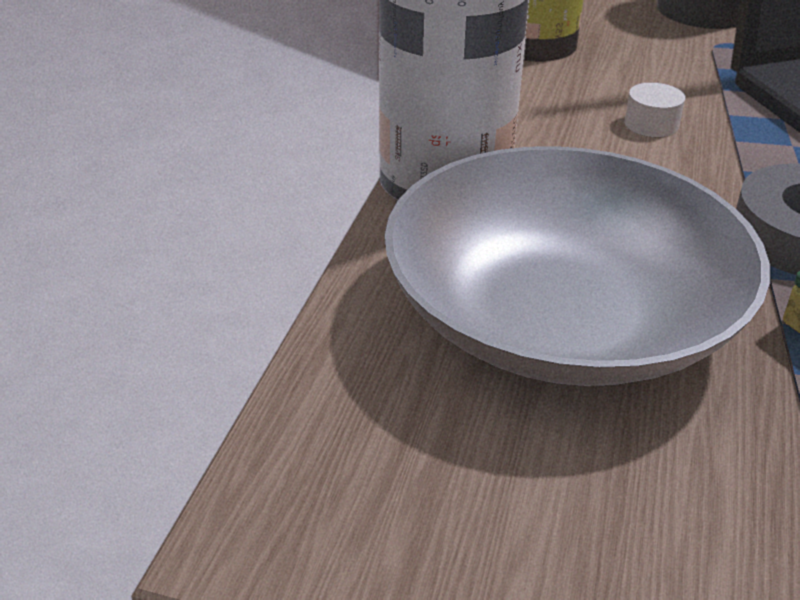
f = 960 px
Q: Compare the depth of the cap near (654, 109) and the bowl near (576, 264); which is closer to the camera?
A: the bowl
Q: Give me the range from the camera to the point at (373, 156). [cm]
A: 179.0 cm
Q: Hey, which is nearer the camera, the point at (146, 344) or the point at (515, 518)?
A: the point at (515, 518)
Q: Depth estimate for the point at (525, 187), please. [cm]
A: 44.0 cm
